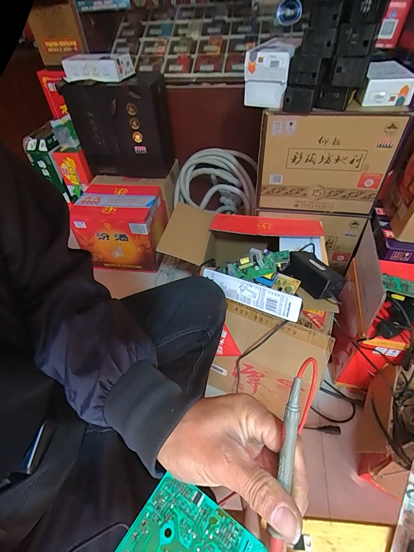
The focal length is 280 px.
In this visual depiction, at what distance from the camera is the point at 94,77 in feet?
3.279

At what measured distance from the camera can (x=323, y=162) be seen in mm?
861

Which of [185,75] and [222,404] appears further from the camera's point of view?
[185,75]

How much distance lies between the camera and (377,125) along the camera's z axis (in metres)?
0.765

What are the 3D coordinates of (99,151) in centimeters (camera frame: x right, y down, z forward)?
(-45.0, -52.0, 119.1)

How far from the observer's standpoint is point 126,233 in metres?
1.103

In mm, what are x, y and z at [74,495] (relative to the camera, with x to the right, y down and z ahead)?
(-189, 314, 407)

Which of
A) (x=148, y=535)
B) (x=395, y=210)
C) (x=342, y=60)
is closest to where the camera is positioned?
(x=148, y=535)

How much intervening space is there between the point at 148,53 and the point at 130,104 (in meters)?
0.304

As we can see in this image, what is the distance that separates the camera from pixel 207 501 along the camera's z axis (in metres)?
0.237

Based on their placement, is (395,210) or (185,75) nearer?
(395,210)

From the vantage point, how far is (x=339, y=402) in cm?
84.4

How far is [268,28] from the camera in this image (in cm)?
102.0

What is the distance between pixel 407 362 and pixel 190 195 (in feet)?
3.364

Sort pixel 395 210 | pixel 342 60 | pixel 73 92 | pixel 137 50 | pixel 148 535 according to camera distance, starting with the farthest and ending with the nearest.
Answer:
pixel 137 50
pixel 73 92
pixel 395 210
pixel 342 60
pixel 148 535

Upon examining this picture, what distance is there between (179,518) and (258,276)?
492mm

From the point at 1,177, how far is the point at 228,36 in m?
1.225

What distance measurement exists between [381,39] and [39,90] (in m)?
1.289

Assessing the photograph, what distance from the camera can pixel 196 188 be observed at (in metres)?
1.307

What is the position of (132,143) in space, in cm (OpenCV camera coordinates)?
(-29.9, -53.1, 113.6)

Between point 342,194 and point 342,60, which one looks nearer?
point 342,60

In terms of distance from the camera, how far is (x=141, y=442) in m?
0.241

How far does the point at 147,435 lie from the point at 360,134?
89.6 cm
